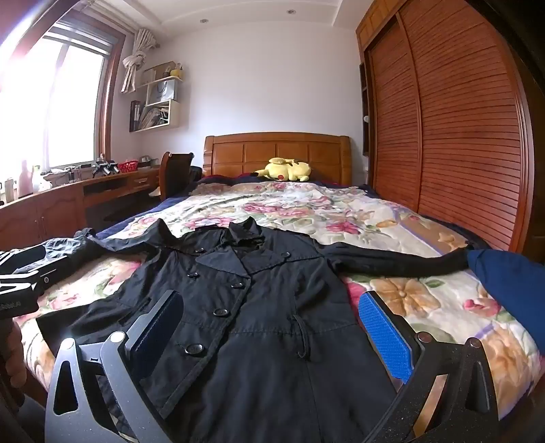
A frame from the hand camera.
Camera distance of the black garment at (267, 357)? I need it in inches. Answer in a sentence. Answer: Looking through the camera, the black garment at (267, 357) is about 8.0 inches away.
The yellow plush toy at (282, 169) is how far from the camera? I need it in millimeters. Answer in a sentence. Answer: The range from the camera to the yellow plush toy at (282, 169) is 1659 millimeters.
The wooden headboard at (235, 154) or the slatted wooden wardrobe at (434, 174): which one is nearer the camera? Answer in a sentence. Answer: Weighing the wooden headboard at (235, 154) against the slatted wooden wardrobe at (434, 174) for camera distance, the nearer is the slatted wooden wardrobe.
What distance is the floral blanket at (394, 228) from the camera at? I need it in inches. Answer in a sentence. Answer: The camera sees the floral blanket at (394, 228) at a depth of 25.2 inches.
